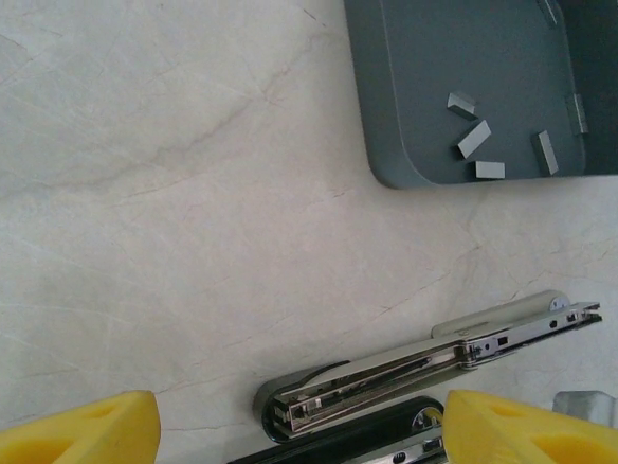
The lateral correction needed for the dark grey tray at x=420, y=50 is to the right.
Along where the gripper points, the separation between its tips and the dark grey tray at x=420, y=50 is 0.263 metres.
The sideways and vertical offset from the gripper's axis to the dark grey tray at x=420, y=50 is 0.088 metres right and 0.075 metres up.
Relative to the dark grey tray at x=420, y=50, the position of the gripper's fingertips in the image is lower.
